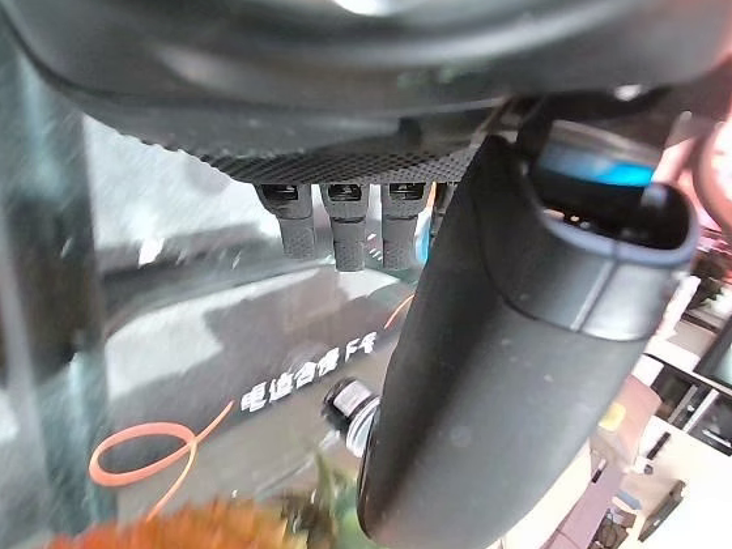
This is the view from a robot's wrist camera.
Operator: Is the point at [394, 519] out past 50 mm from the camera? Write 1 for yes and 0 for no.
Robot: 1
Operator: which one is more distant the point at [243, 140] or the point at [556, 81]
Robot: point at [243, 140]
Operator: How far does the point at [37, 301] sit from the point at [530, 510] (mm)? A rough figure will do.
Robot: 262
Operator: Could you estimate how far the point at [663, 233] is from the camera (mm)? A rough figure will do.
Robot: 53
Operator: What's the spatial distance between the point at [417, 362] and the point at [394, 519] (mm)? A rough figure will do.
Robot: 37
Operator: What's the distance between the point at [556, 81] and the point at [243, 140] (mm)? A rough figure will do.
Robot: 48
